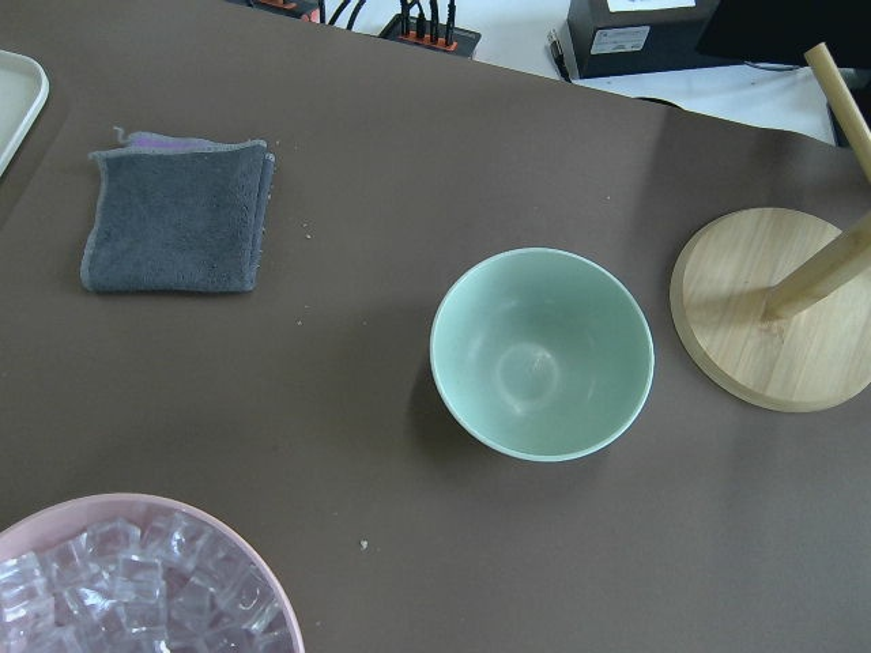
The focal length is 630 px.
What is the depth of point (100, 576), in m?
0.34
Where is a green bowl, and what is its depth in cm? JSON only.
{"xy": [542, 353], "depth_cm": 42.7}
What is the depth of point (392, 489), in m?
0.41
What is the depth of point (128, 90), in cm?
51.7
